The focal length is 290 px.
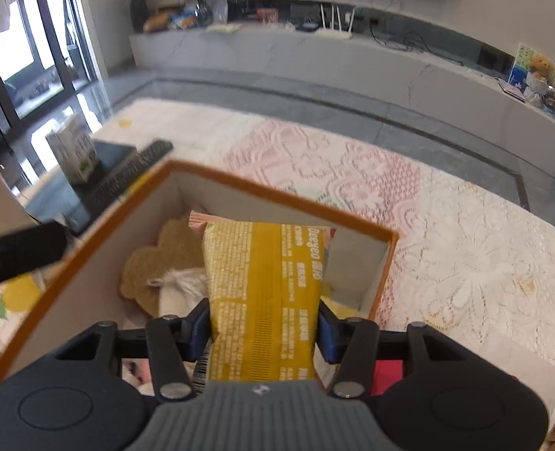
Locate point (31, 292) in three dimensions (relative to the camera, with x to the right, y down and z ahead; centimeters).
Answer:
(-31.7, 8.5, 27.6)

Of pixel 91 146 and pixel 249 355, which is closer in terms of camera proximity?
pixel 249 355

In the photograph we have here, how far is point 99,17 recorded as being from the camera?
159.0 cm

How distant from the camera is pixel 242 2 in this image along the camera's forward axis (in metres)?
1.562

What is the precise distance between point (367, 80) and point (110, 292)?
1574 millimetres

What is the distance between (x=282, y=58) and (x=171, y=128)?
51.52 inches

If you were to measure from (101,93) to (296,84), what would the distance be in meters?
1.486

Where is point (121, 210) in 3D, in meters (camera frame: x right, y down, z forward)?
(-0.129, -0.013, 0.221)

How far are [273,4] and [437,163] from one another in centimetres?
138.9

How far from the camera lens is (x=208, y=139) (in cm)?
47.3

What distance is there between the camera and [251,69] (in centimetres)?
167.0

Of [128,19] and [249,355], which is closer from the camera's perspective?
[249,355]

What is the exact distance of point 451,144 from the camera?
1.207m

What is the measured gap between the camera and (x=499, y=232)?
339 mm

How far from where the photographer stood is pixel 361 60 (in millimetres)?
1333

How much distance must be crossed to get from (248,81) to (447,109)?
114.5 cm

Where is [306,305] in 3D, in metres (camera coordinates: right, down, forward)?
(0.011, 0.030, 0.110)

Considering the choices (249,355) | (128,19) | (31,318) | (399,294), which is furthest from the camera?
(128,19)

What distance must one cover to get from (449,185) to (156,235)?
41.5 centimetres

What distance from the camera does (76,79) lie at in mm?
2013

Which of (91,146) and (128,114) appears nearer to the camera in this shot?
(91,146)

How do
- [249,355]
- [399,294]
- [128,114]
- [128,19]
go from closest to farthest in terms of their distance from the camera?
1. [249,355]
2. [399,294]
3. [128,114]
4. [128,19]

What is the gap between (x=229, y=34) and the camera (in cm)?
153.8
